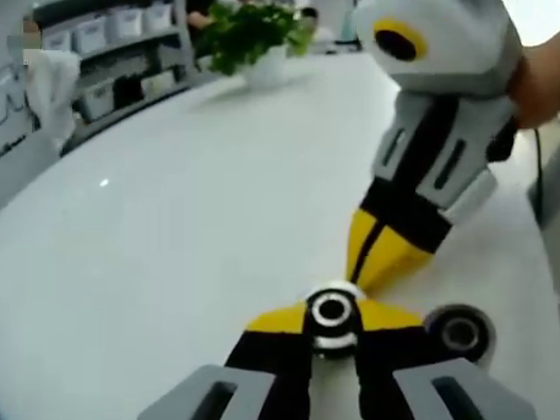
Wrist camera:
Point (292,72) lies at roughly 92.8 cm from the camera.
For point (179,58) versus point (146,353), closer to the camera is point (146,353).
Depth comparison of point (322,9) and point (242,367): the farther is point (322,9).
